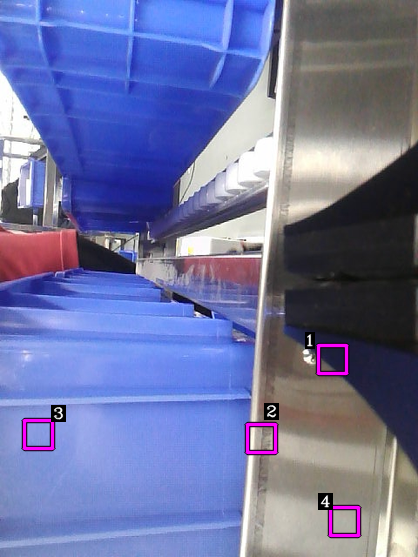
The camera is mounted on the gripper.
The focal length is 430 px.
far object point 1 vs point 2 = Point 2
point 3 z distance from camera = 204 mm
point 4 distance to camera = 207 mm
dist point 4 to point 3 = 152 mm
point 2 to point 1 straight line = 125 mm
